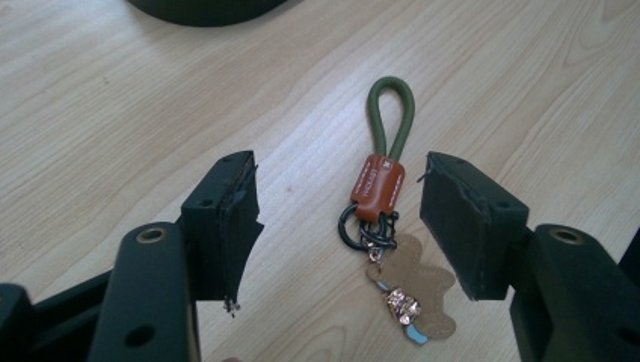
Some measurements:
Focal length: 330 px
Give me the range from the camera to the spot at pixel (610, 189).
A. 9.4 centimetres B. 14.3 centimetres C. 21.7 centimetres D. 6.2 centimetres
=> C
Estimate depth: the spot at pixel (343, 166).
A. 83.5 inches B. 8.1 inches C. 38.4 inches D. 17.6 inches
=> B
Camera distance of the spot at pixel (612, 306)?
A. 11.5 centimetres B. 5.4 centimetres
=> B
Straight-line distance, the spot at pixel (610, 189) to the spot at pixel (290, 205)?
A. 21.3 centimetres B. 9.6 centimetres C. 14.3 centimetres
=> A
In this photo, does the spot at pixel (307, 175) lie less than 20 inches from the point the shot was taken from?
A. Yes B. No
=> A
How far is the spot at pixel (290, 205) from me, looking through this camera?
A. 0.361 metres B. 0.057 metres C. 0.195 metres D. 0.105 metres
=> C
